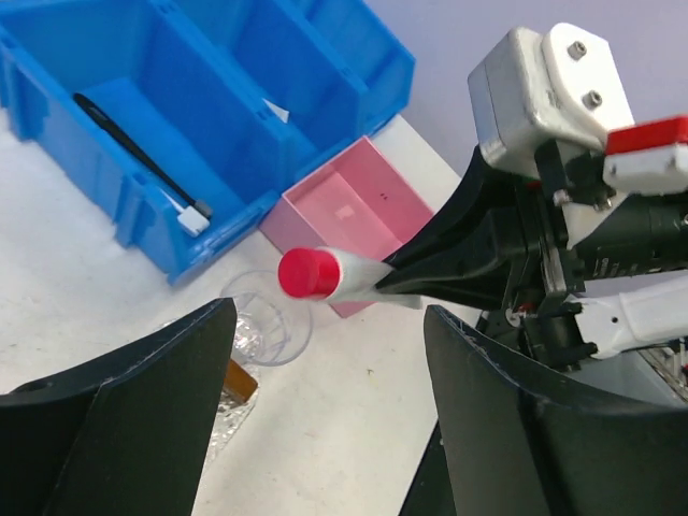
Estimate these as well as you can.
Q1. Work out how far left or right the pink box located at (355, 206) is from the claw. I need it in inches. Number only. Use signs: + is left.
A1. -0.7

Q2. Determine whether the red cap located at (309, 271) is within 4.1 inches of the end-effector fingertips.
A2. Yep.

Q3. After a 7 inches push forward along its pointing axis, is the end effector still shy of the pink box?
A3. Yep.

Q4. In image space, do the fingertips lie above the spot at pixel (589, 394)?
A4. Yep.

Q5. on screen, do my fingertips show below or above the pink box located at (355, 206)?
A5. Below.

